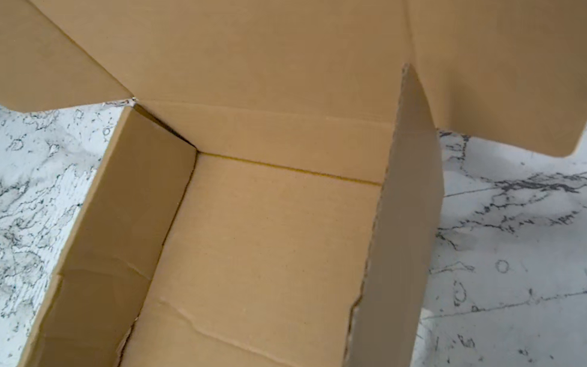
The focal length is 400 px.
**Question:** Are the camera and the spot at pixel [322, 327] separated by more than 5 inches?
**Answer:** Yep

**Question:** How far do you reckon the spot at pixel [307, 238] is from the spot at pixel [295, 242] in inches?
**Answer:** 0.3 inches

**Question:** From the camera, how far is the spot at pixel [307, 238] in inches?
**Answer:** 8.0 inches

